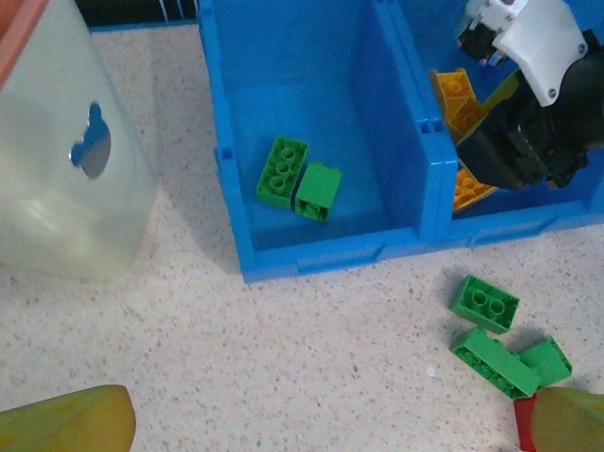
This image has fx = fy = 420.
**Imagine looking back at the camera from the far side of the scene. Would the smaller green brick located at x=545, y=358 be on your left or right compared to the green lego located at x=278, y=181?**
Left

**Which word wrongly describes where the green lego located at x=278, y=181 is relative to the smaller green brick located at x=545, y=358, left or right?**
Right

